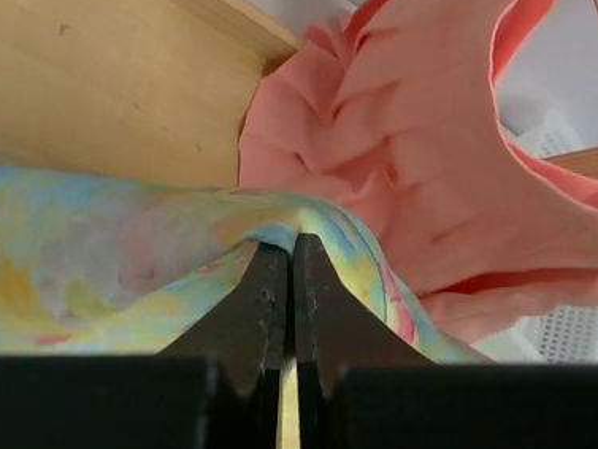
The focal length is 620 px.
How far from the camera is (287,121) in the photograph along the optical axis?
0.641 m

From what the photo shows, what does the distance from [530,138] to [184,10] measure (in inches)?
21.59

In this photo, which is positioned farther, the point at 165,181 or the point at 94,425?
the point at 165,181

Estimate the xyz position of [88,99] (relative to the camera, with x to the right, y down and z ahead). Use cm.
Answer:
(-18.5, -11.0, 53.0)

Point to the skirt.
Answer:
(26, 260)

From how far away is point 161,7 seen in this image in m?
0.585

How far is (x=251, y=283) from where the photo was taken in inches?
4.28

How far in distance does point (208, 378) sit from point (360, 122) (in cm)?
55.8

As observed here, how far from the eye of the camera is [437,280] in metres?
0.529

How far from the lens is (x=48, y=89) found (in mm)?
509

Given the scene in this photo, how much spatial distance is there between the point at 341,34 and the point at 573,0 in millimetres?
274

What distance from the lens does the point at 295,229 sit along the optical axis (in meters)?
0.145

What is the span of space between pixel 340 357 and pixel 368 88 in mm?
520

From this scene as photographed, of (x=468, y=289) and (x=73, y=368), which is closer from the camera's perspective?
(x=73, y=368)

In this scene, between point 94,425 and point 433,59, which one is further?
point 433,59

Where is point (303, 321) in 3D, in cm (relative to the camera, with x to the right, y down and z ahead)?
(0.1, 1.4, 9.3)

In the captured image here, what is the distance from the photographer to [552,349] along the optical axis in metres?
0.925

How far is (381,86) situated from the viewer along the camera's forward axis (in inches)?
22.07
